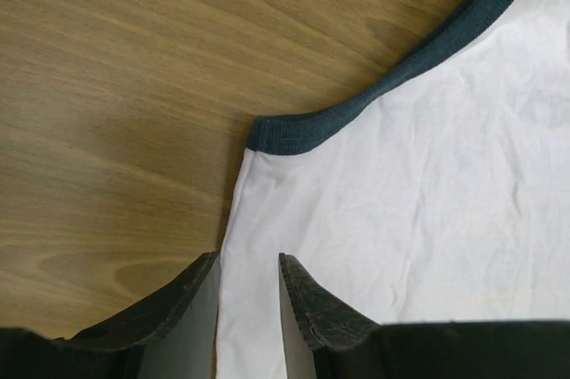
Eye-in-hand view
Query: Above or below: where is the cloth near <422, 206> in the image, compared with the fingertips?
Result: The cloth near <422, 206> appears above the fingertips in the image.
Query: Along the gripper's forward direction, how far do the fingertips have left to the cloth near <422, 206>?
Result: Around 3.2 inches forward.
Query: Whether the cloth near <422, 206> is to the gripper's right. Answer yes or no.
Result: yes
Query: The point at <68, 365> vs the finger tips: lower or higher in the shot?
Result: The point at <68, 365> is lower in the shot.
